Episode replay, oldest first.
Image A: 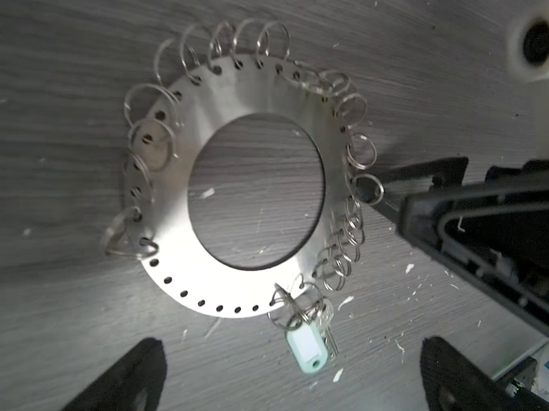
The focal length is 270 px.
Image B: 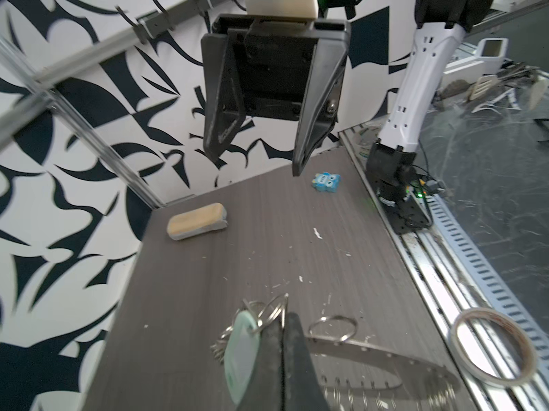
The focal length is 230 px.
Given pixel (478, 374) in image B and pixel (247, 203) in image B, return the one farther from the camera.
Pixel (247, 203) in image B
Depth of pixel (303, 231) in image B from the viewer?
58cm
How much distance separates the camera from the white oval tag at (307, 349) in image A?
19cm
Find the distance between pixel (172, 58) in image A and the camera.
13cm
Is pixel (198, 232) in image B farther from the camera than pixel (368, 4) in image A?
Yep
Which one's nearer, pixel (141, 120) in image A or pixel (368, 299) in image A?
Pixel (141, 120) in image A
